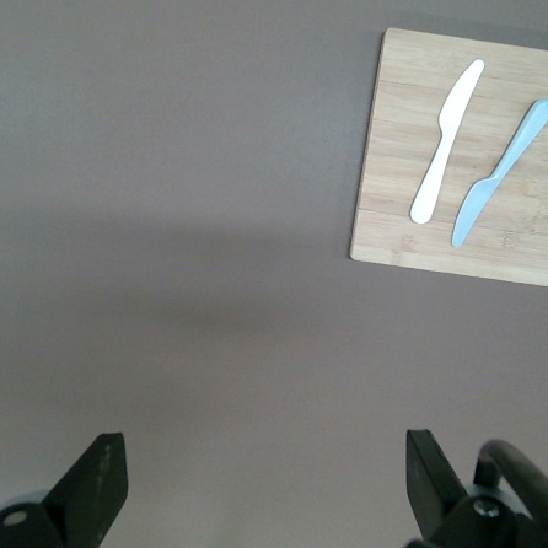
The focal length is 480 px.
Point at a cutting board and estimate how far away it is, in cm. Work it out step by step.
Pixel: (530, 238)
Endpoints: (505, 279), (539, 49)
Apparent size = √((539 - 505)² + (279 - 49)²) = 232 px
True size ≈ 23.9 cm
Distance = focal length × true size / apparent size = 480 × 23.9 / 232 = 49.4 cm
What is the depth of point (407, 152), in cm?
49.5
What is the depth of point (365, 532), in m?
0.584
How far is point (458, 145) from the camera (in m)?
0.493
